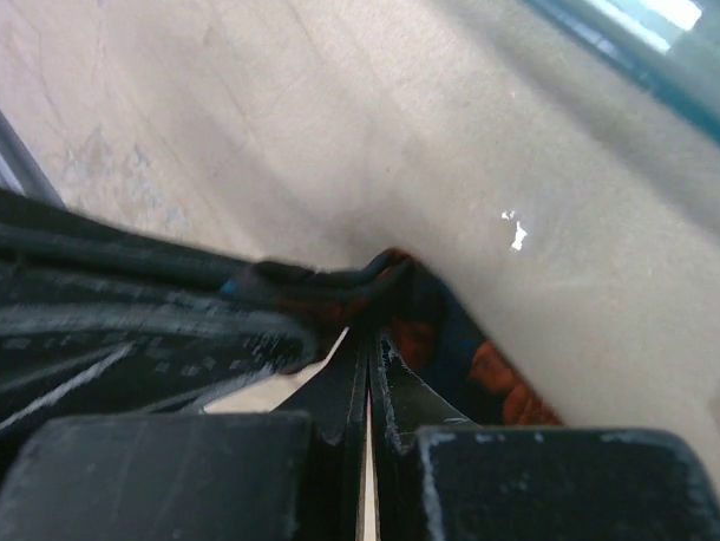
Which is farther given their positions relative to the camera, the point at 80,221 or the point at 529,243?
the point at 529,243

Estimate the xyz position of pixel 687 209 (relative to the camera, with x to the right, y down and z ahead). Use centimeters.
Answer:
(7.9, -1.5, 10.8)

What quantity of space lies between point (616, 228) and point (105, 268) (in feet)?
0.390

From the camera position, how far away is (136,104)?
238mm

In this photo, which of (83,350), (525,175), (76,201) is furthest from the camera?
(76,201)

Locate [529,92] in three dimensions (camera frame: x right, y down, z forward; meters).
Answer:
(0.046, -0.048, 0.126)

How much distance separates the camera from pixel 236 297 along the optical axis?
0.094 metres

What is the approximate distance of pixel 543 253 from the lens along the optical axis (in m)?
0.130

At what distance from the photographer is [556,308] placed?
0.130 metres

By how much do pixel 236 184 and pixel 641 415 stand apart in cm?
17.0

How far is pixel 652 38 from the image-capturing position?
0.108 meters

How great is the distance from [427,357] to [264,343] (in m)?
0.068

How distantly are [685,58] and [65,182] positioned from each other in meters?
0.326

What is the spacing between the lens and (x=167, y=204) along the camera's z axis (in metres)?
0.236

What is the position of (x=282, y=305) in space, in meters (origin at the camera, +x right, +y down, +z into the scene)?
(-0.016, 0.007, 0.098)

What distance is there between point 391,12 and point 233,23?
76mm

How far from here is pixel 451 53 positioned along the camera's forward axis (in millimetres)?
137

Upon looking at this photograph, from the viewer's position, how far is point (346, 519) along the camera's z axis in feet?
0.197

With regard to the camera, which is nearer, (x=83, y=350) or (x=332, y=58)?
(x=83, y=350)

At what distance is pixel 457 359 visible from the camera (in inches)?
5.82

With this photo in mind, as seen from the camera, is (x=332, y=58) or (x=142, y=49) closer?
(x=332, y=58)

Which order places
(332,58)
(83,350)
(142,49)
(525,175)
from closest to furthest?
(83,350) → (525,175) → (332,58) → (142,49)

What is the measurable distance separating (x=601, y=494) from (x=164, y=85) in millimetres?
243
